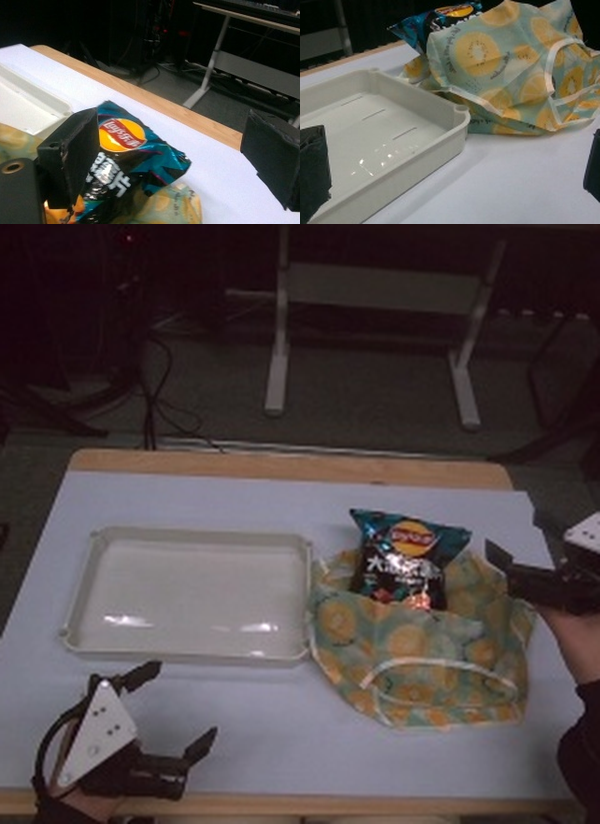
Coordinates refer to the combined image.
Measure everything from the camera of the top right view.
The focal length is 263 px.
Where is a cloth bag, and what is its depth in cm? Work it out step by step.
Pixel: (521, 74)
Edges: (500, 4), (508, 134)
Apparent span = √((508 - 500)² + (134 - 4)²) = 130 px
Physical span ≈ 14.0 cm
Depth = focal length × physical span / apparent span = 263 × 14.0 / 130 = 28.3 cm
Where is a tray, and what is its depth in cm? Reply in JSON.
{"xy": [430, 112], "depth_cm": 31.9}
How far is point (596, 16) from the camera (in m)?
0.56
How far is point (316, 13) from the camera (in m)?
1.67
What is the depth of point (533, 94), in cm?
26.9
